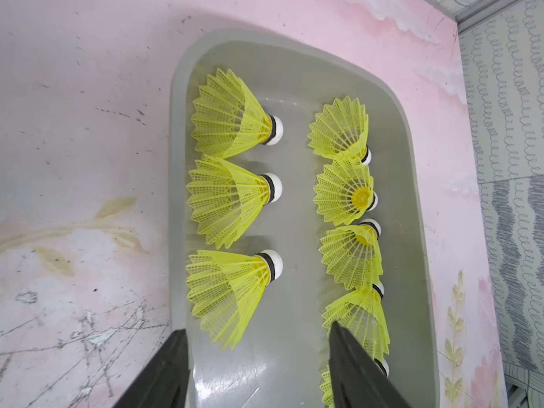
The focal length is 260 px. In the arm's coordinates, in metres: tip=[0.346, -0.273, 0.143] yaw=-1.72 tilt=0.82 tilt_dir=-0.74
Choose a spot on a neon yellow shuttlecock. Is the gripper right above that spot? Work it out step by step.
Neon yellow shuttlecock: at (228, 278)
Where the gripper would land: (176, 294)
Offset right in the image ≈ 0.018 m
Offset up in the image ≈ 0.015 m
Image right, in the arm's axes = (cos(yaw), sin(yaw)) = (cos(-1.72), sin(-1.72)) = (-0.149, -0.989)
Image up, in the arm's axes = (-sin(yaw), cos(yaw)) = (0.989, -0.149)
Move = offset right * image right + offset up * image up = 0.018 * (-0.149, -0.989) + 0.015 * (0.989, -0.149) = (0.012, -0.020) m
New position = tip + move = (0.346, -0.273) + (0.012, -0.020) = (0.358, -0.293) m
Distance to move = sqrt(0.012^2 + (-0.020)^2) = 0.023 m
Lined up (within 0.02 m)? 0.023 >= 0.02, so no
